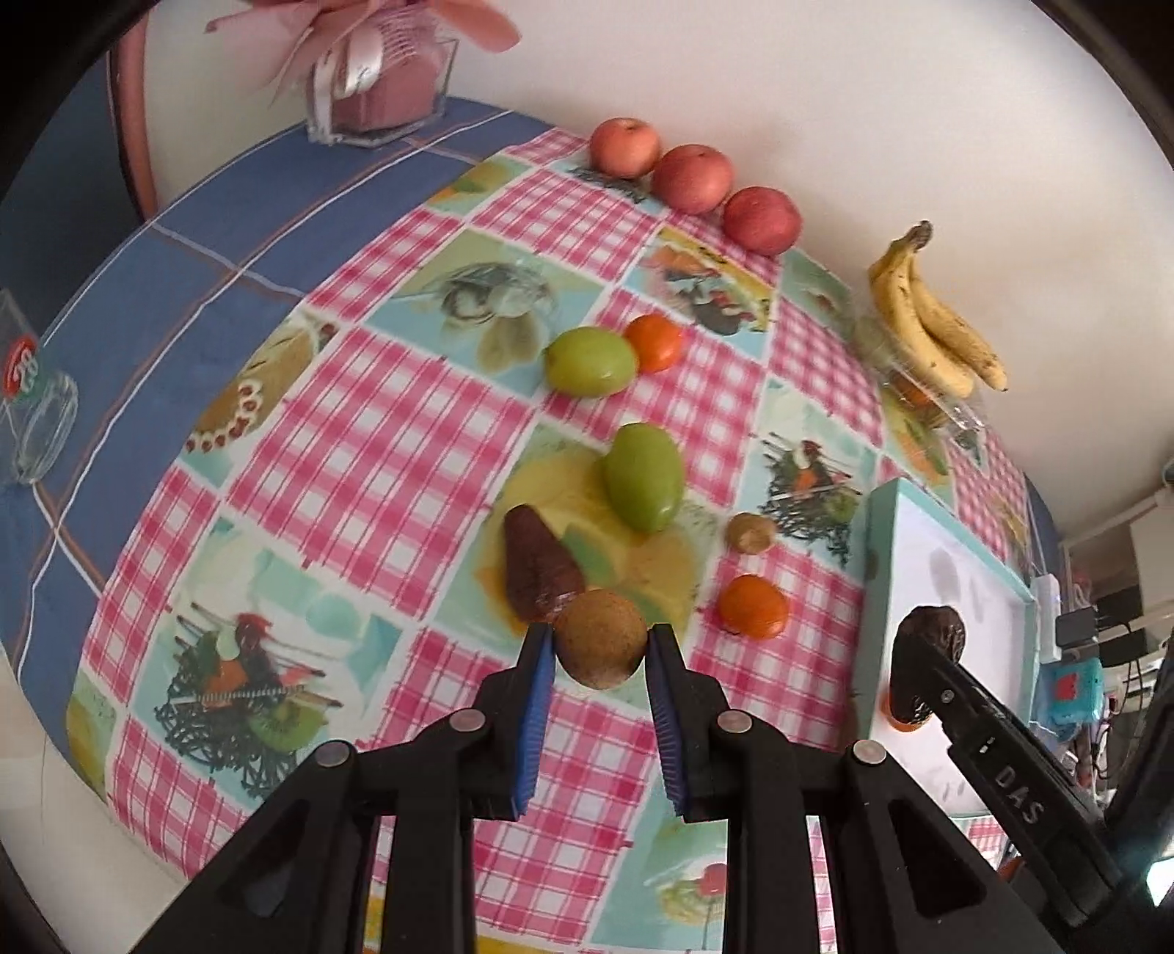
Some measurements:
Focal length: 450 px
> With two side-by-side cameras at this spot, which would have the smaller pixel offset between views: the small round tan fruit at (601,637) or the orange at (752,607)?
the orange
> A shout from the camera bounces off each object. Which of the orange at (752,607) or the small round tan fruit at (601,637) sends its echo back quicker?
the small round tan fruit
